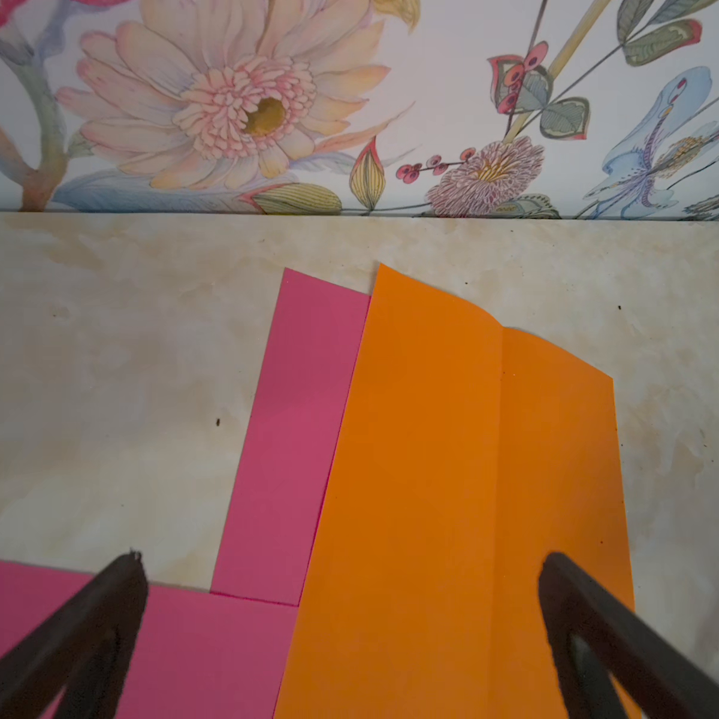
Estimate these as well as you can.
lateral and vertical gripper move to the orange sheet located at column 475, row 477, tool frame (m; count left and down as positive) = [-0.08, 0.08]
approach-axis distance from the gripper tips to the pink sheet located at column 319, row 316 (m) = 0.16
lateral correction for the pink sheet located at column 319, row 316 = left
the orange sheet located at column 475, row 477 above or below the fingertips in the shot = above
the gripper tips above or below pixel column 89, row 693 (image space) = above
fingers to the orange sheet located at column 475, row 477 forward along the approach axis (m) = 0.12
